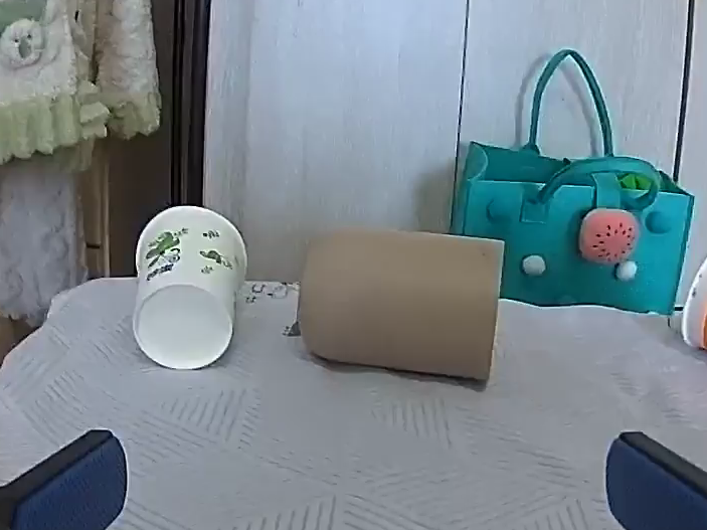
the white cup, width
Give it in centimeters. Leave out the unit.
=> 5
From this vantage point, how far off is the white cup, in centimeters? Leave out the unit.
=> 40
